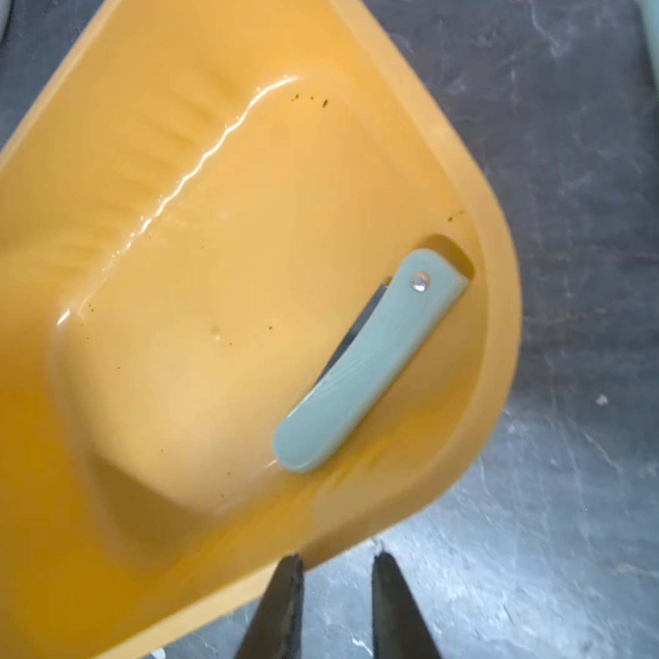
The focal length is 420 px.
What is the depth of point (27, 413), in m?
0.219
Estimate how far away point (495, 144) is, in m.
0.150
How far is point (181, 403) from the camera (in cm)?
20.3
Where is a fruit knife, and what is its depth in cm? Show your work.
Position in the image: (368, 362)
Edge pixels: (284, 467), (446, 258)
Size in pixels = sqrt((446 - 284)**2 + (467 - 258)**2) = 264 px
True size ~ 9.8 cm
Distance from the camera = focal length * true size / size in pixels = 420 * 9.8 / 264 = 15.6 cm
